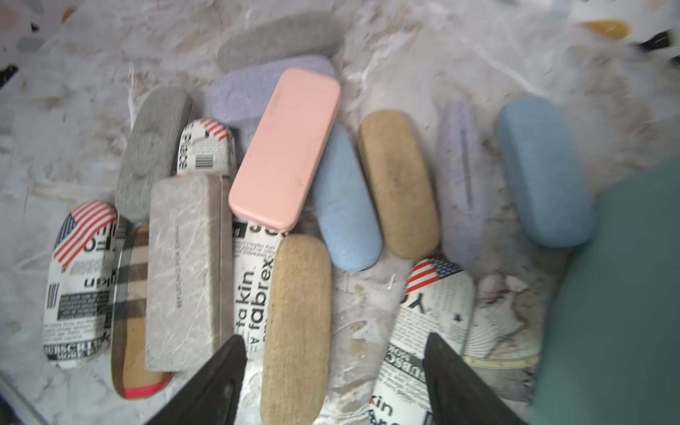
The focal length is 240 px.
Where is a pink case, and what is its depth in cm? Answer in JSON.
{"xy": [277, 170], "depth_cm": 23.2}
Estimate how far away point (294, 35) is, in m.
0.30
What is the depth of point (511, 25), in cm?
32.3
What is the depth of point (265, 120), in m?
0.24
